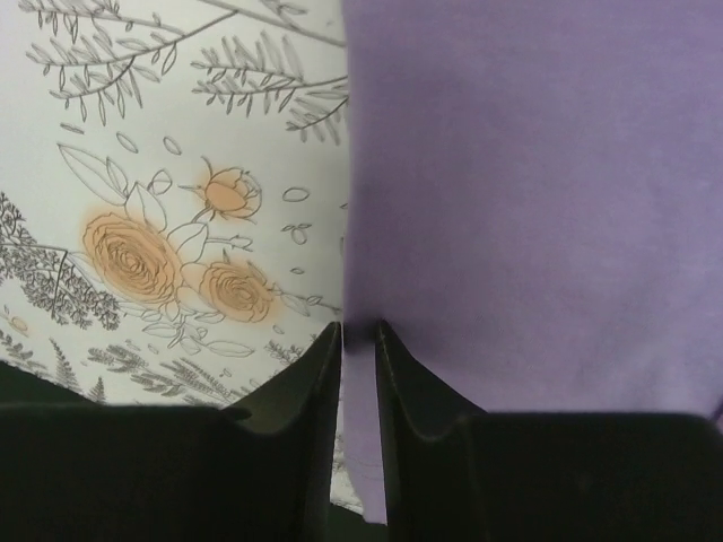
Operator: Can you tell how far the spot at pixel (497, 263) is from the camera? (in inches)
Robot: 5.1 inches.
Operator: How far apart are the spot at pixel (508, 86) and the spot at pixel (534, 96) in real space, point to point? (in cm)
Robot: 0.6 centimeters.
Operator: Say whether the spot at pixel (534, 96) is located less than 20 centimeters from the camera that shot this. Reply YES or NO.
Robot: YES.
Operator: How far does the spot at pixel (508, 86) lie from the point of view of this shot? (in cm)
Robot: 10.0 centimeters.
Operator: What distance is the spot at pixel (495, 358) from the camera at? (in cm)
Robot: 14.8 centimeters.
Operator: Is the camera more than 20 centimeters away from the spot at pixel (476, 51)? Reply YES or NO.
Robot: NO.
